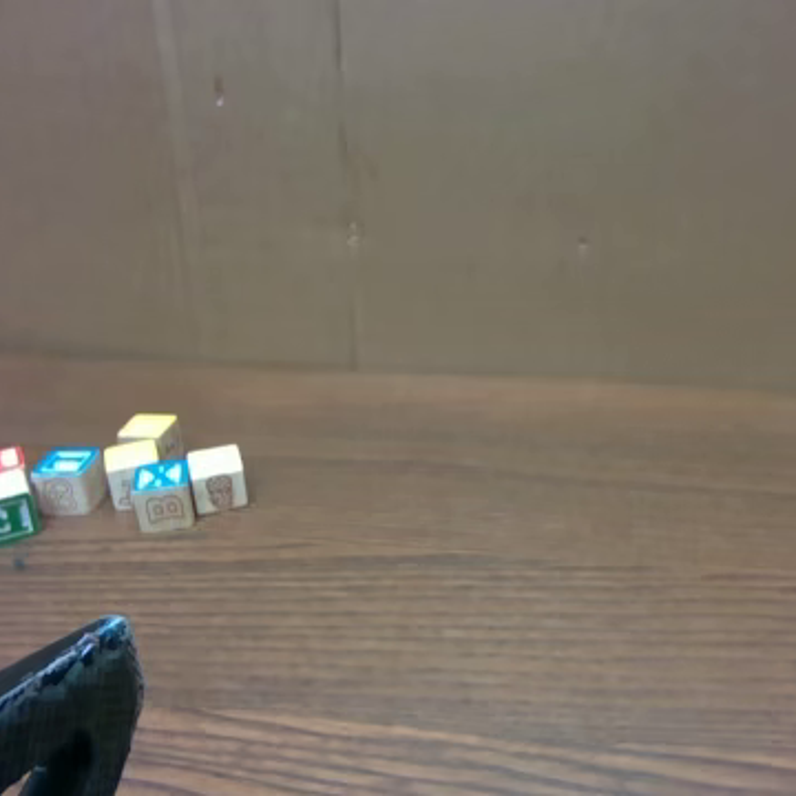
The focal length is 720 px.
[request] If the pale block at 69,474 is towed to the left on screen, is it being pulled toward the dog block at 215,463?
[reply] no
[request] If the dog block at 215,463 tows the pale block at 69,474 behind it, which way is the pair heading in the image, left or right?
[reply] right
